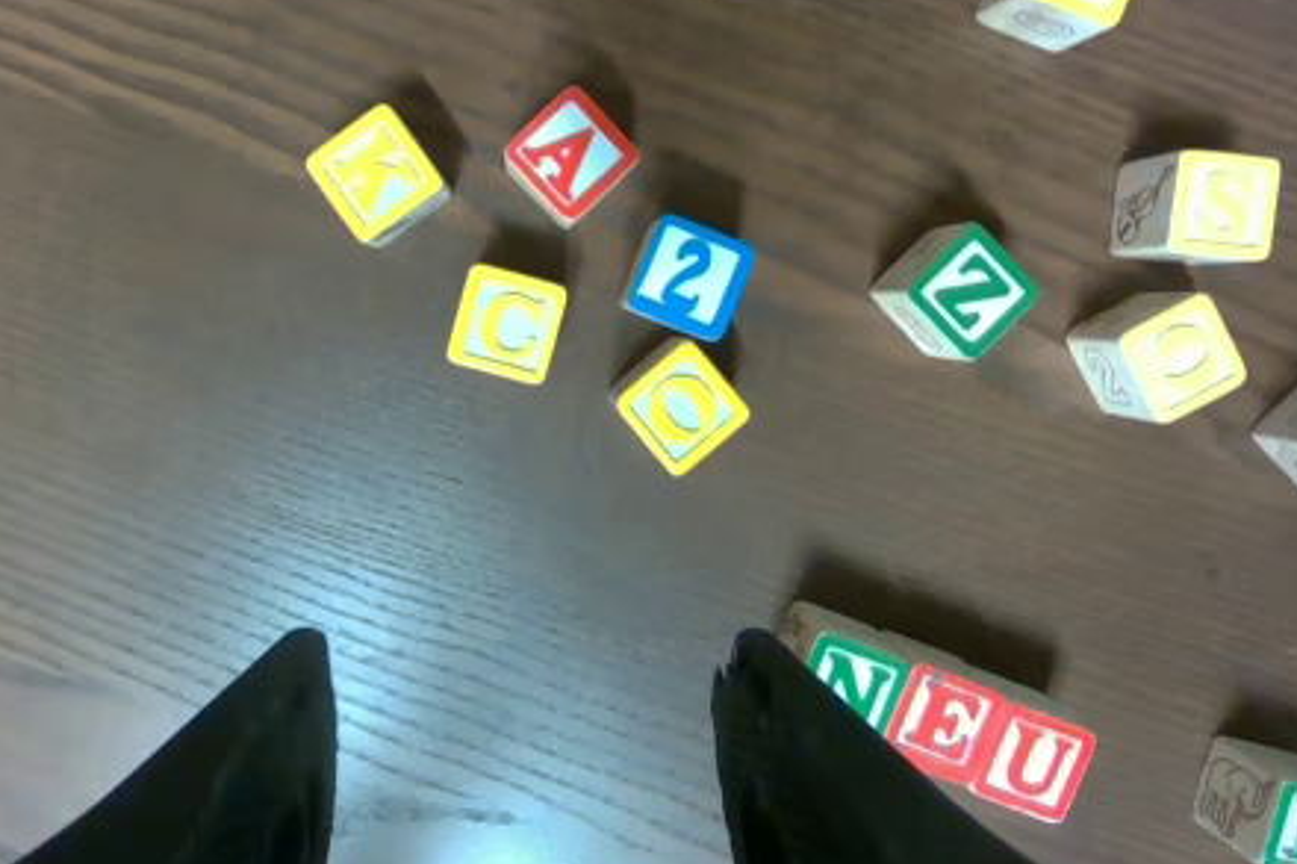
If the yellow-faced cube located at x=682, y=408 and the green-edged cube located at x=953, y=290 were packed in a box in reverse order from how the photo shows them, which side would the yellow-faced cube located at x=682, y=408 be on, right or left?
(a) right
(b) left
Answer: (a) right
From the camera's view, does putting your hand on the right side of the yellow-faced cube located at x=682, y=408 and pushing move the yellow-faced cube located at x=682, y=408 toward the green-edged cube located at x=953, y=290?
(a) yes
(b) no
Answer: (b) no
